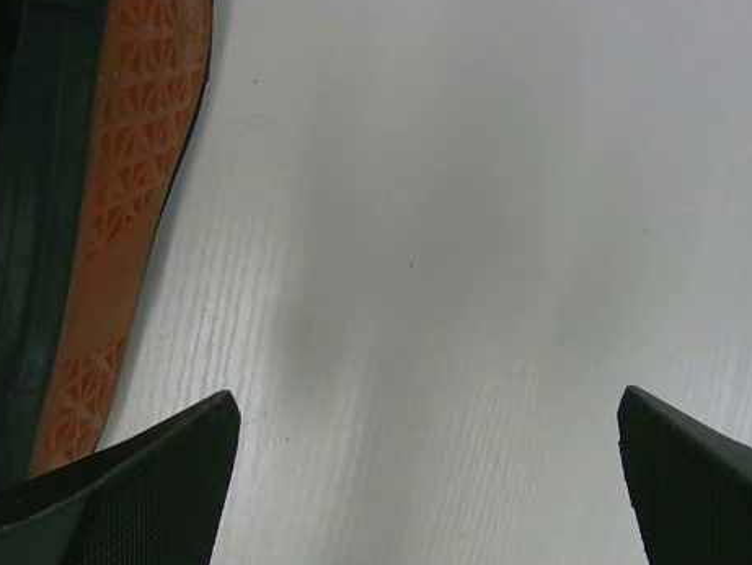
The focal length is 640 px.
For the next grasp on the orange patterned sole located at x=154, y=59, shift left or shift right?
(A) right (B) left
B
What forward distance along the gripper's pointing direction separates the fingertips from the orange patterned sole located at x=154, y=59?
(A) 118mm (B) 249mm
A
